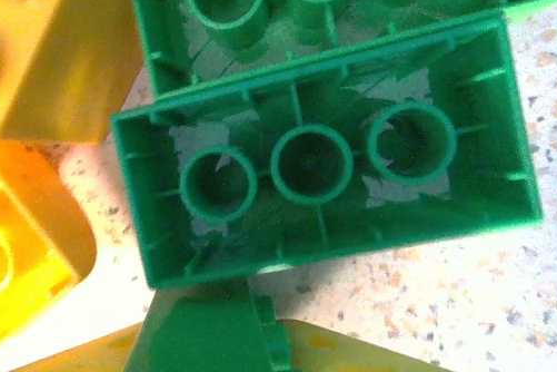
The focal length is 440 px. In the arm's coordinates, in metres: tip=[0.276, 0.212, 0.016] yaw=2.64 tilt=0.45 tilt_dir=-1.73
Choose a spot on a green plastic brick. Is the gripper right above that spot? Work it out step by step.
Green plastic brick: pixel (202, 349)
Where the gripper would land: (226, 330)
Gap right in the picture ≈ 0.004 m
Gap up in the picture ≈ 0.012 m (as if seen from straight overhead; perspective puts the point's pixel below the landing spot)
Picture right, in the arm's axes = (cos(yaw), sin(yaw)) = (cos(2.64), sin(2.64)) = (-0.877, 0.481)
Picture up, in the arm's axes = (-sin(yaw), cos(yaw)) = (-0.481, -0.877)
Move = gap right × picture right + gap up × picture up = 0.004 × (-0.877, 0.481) + 0.012 × (-0.481, -0.877) = (-0.009, -0.009) m
New position = tip + move = (0.276, 0.212) + (-0.009, -0.009) = (0.267, 0.203) m
Distance to move = √((-0.009)² + (-0.009)²) = 0.013 m
Lined up (within 0.02 m)? 0.013 < 0.02, so yes
